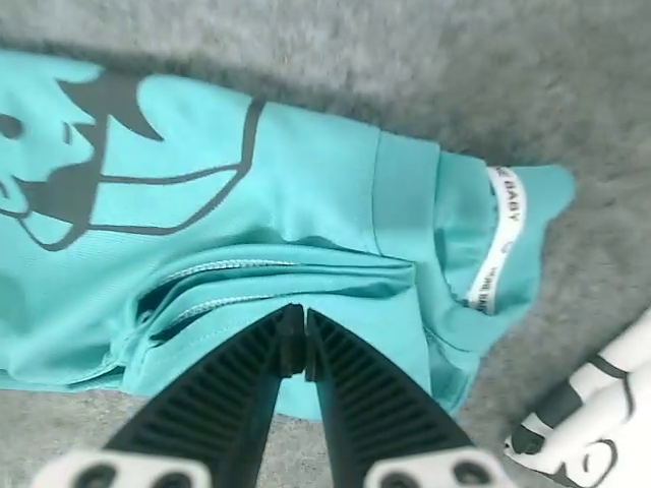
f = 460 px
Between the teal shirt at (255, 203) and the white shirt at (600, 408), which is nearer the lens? That's the teal shirt.
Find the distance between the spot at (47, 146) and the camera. That's 14.6 centimeters.
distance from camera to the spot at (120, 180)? Roughly 15.0 centimeters from the viewpoint.
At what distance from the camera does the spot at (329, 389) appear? Around 9.9 centimeters.
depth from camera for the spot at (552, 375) 20.8 centimeters, roughly.
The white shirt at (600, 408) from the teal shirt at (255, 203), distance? ~16.7 centimeters
